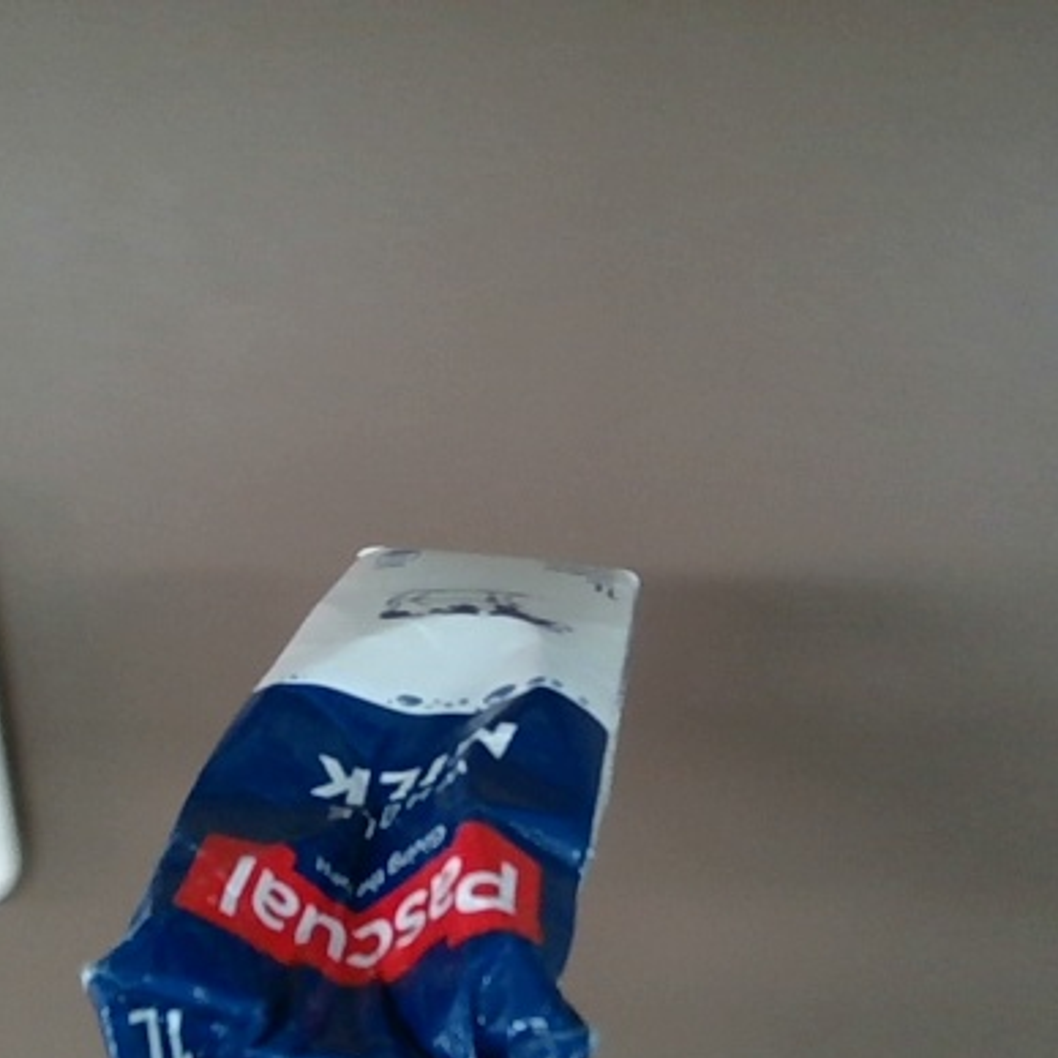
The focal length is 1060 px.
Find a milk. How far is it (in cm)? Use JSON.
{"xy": [385, 873], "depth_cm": 14.2}
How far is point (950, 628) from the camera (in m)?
0.483
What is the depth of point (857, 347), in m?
0.457
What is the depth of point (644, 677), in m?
0.502
